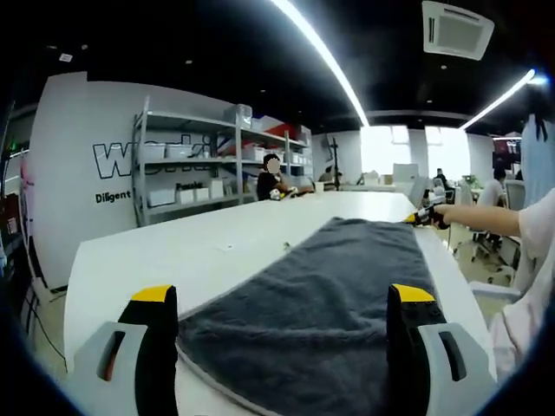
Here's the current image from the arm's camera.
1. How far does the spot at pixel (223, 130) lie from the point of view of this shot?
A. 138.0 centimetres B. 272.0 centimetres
B.
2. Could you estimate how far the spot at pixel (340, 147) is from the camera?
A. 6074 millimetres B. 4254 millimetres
A.
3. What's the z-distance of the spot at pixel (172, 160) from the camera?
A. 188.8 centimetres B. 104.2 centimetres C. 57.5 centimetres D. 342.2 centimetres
A.
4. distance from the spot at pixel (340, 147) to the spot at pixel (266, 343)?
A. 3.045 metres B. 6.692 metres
B.
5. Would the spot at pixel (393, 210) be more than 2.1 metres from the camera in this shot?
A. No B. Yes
A.
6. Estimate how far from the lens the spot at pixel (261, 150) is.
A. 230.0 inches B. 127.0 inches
B.
